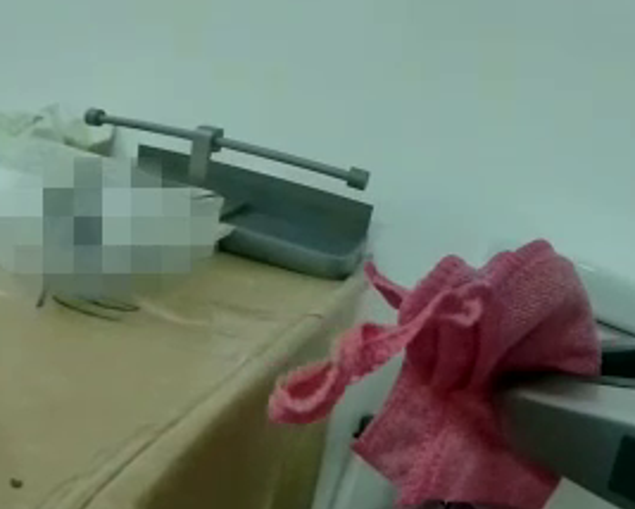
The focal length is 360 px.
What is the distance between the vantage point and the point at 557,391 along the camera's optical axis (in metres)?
0.083

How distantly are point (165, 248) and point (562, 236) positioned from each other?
0.348 metres

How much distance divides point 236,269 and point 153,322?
0.373 ft

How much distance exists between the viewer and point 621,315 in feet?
0.410

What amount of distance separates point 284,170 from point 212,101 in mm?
117

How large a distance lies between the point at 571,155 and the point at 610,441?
0.337 meters

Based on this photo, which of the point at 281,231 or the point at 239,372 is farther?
the point at 281,231

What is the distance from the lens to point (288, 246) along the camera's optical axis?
0.299 metres

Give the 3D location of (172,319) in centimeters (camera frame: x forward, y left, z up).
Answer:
(16.3, 6.5, -2.7)

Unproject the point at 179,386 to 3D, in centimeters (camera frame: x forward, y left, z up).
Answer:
(11.1, 4.5, -3.9)

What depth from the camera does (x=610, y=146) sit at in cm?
28.8

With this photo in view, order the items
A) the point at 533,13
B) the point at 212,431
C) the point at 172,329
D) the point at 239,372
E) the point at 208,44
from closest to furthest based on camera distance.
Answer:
the point at 212,431
the point at 239,372
the point at 172,329
the point at 533,13
the point at 208,44

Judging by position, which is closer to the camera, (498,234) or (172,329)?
(172,329)

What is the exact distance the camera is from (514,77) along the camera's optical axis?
0.314m

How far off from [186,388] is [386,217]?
28.8cm

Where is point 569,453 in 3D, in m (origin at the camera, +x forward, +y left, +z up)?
(0.072, -0.068, -0.055)

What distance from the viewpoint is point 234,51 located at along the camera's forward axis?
1.298ft

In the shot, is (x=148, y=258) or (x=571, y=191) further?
(x=571, y=191)

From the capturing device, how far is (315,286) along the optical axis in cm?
26.0

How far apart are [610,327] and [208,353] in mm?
179

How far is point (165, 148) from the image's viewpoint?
1.403ft

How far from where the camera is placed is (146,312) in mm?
167

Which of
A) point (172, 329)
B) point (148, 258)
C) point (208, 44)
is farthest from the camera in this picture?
point (208, 44)
